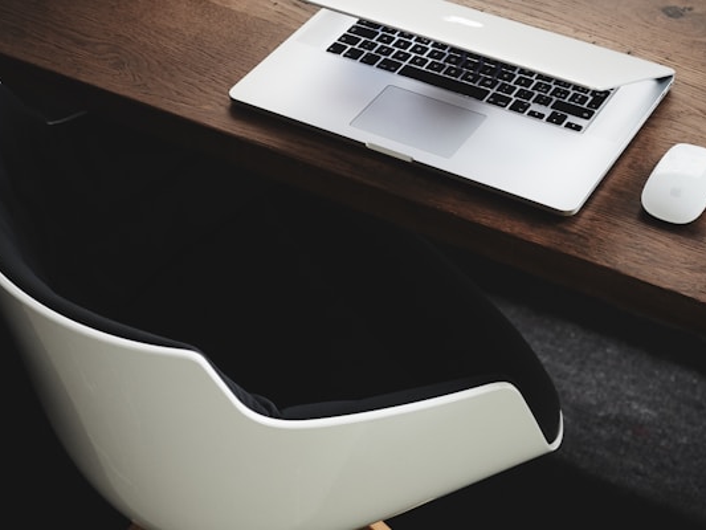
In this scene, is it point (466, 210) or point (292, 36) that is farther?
point (292, 36)

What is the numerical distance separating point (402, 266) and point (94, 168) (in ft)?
1.14

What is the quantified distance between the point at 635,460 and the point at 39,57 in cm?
103

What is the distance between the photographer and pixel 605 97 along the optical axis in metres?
1.14

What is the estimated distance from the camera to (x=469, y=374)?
1.19 meters

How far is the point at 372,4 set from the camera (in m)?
1.11

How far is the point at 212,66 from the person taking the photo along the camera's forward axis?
48.3 inches

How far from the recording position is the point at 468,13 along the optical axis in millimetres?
1111

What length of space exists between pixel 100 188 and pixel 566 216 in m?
0.50

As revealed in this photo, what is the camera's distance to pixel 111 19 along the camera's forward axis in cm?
131

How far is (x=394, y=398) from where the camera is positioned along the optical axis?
1013 millimetres

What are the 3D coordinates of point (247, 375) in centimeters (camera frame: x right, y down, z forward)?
(-11, 12, 123)

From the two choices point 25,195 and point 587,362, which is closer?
point 25,195

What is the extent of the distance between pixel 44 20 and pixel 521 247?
0.63 metres

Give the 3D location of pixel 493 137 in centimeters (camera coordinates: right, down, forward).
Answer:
(14, -13, 111)

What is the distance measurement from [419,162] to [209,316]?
1.09 feet

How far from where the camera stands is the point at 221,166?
4.33ft

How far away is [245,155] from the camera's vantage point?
1154mm

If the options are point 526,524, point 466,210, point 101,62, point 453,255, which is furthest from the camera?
point 453,255

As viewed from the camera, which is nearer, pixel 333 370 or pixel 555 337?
pixel 333 370

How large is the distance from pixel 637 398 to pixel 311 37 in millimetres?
862

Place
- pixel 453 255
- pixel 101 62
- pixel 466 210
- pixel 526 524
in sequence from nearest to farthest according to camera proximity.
pixel 466 210 < pixel 101 62 < pixel 526 524 < pixel 453 255

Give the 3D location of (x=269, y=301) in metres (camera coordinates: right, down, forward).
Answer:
(-0.09, 0.04, 1.29)
